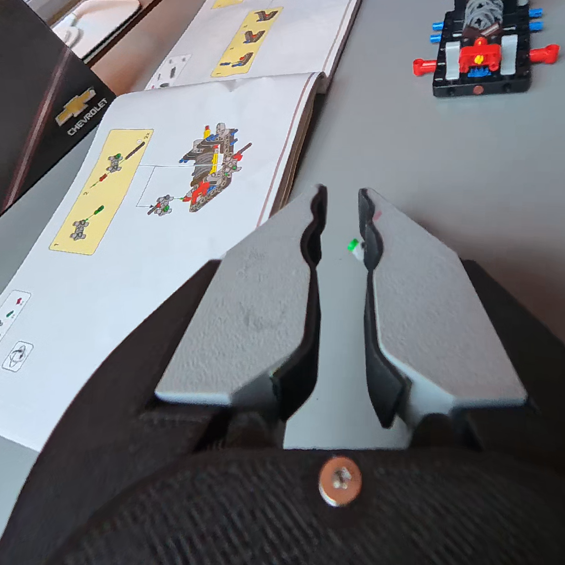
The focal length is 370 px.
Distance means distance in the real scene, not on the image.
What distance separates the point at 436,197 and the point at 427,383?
0.146 metres

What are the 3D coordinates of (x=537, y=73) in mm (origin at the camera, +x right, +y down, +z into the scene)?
(156, -128, 183)

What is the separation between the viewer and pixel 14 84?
1.021 ft

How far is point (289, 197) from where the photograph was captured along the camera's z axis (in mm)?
228

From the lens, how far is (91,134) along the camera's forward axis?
359 millimetres

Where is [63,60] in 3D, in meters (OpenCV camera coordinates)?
(-0.181, -0.192, 0.322)

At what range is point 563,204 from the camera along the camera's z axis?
0.152 metres

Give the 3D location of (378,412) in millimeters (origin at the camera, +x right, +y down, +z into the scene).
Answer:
(40, 49, 150)

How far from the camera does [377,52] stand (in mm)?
250

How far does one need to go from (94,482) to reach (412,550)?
4.5 cm

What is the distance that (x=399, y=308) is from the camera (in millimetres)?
80

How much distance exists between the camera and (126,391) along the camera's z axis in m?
0.074

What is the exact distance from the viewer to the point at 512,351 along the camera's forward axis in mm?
68

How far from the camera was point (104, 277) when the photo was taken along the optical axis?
0.854 feet
